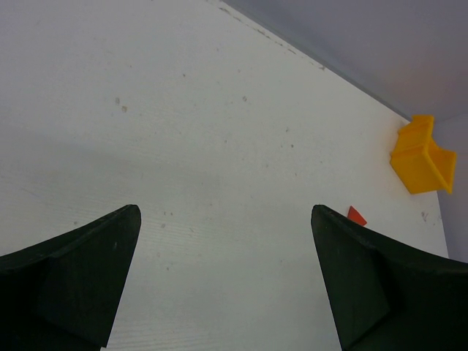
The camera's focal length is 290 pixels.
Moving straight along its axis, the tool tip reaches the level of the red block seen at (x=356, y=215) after 20cm.
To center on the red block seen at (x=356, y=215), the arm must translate right.
